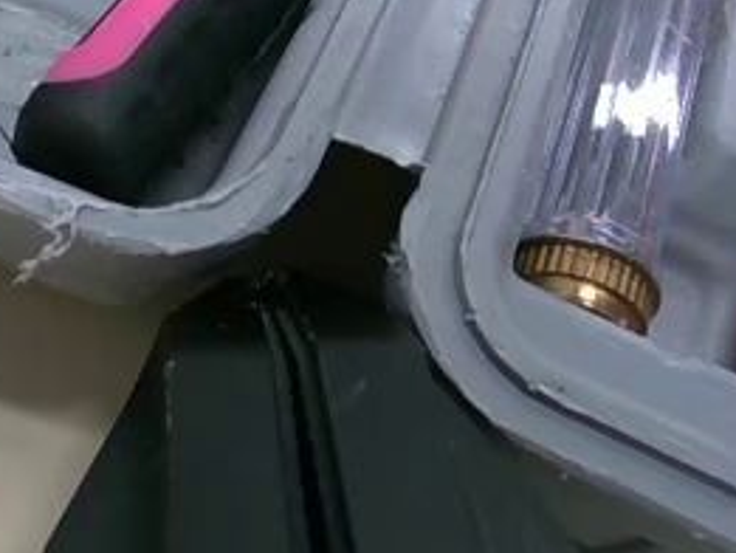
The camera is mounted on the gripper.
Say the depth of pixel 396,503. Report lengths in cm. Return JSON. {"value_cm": 6.5}
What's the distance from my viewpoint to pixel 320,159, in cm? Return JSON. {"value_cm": 8.5}
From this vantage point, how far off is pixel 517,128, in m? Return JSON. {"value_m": 0.091}
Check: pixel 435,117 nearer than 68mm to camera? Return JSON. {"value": false}
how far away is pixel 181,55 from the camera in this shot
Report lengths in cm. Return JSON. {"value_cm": 8.9}
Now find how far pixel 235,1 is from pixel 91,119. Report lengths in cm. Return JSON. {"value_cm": 1.8}
